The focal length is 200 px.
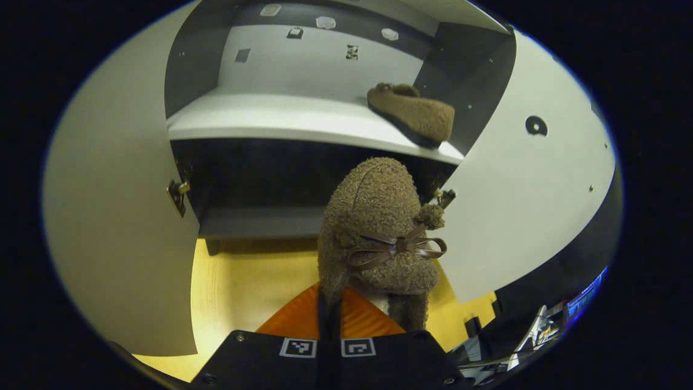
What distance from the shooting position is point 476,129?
0.280 m

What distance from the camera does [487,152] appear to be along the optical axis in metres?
0.266

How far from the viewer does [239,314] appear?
27.7cm

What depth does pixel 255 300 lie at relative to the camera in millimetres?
314

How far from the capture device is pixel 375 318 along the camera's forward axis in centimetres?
9.1

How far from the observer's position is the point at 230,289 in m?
0.309

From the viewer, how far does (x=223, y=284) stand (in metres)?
0.311

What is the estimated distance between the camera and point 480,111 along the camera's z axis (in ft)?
0.861

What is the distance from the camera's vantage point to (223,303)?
28.2cm
